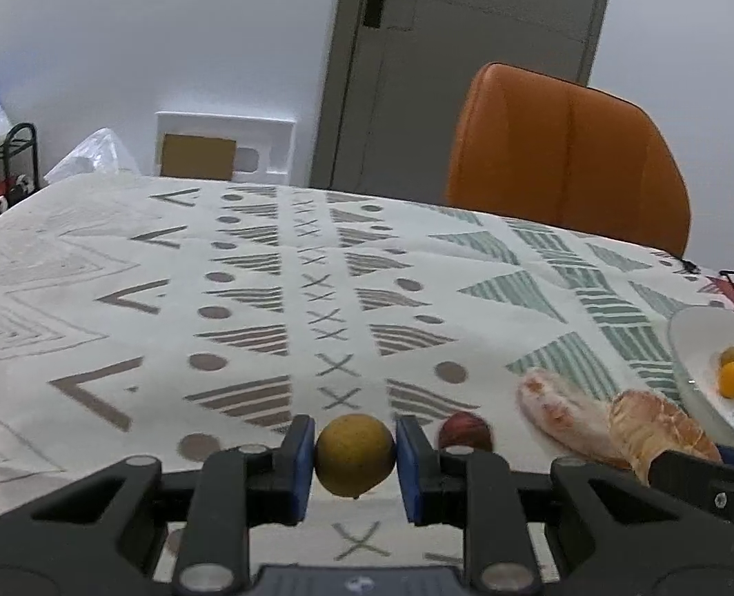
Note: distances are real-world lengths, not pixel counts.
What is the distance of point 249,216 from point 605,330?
0.290 metres

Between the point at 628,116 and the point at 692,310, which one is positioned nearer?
the point at 692,310

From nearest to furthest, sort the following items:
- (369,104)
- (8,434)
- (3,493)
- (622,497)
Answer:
1. (622,497)
2. (3,493)
3. (8,434)
4. (369,104)

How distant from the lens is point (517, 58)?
5.041 feet

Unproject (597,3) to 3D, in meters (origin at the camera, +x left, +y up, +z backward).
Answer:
(-0.803, 1.027, -1.440)

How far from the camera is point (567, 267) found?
42.3 centimetres

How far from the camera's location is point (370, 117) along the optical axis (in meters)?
1.603

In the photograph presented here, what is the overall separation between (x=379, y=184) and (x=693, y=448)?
1.616 metres

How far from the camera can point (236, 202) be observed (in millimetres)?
429

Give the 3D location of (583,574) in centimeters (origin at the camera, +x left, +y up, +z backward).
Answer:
(-2.9, -3.6, -5.6)

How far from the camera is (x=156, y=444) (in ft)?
0.645

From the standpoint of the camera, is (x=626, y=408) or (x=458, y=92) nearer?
(x=626, y=408)

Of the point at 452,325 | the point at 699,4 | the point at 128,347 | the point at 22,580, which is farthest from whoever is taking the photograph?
the point at 699,4

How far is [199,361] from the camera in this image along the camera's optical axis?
0.775ft

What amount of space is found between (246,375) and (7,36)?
183.2 cm

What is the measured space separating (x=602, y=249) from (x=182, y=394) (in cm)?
44.6

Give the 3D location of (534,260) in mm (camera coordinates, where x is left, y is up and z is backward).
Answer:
(-143, 32, -421)

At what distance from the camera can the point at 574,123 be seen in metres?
0.766

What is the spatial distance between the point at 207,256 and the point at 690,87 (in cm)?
132.9

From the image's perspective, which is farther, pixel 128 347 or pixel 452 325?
pixel 452 325

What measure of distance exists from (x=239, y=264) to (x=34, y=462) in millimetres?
198

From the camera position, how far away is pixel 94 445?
18.5 cm

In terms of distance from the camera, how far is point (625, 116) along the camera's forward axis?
2.539ft
